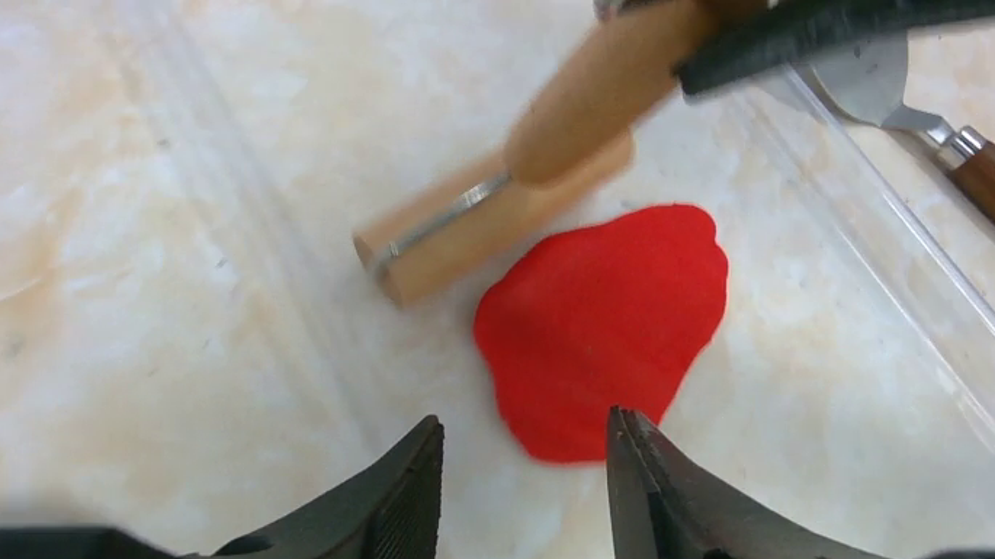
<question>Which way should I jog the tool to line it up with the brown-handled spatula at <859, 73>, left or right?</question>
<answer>Going by the photo, right.</answer>
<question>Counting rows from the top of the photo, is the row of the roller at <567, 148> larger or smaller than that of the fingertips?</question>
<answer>The row number is smaller for the roller at <567, 148>.</answer>
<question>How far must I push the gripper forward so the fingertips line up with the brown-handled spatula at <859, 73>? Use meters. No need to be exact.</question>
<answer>About 0.22 m, forward only.</answer>
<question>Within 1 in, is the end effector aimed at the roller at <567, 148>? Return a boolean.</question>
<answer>false</answer>
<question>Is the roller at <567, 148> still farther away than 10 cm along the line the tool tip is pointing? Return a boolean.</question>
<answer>false</answer>
